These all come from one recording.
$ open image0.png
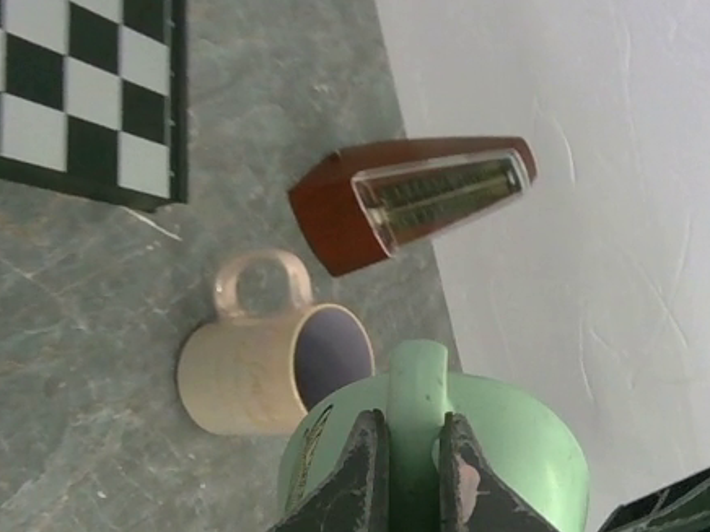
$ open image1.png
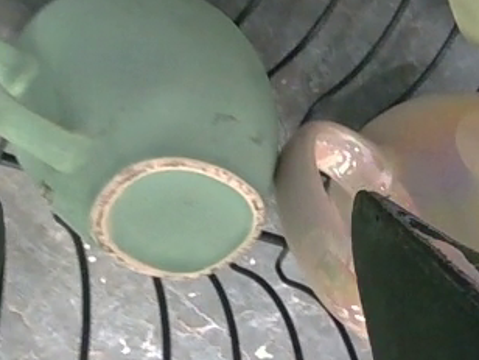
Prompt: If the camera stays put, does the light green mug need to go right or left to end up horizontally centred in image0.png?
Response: left

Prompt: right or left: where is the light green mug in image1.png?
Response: left

